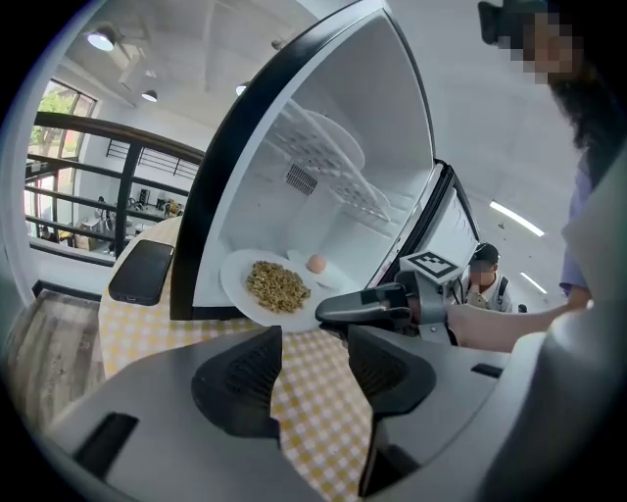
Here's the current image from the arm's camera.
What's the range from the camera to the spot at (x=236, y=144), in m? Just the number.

0.079

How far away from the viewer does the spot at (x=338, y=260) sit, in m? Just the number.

0.450

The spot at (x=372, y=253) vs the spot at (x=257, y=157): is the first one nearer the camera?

No.

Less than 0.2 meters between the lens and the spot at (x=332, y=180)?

No.

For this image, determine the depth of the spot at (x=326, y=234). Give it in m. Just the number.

0.488

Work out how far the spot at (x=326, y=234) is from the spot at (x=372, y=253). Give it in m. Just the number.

0.168

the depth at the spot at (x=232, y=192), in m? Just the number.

0.097

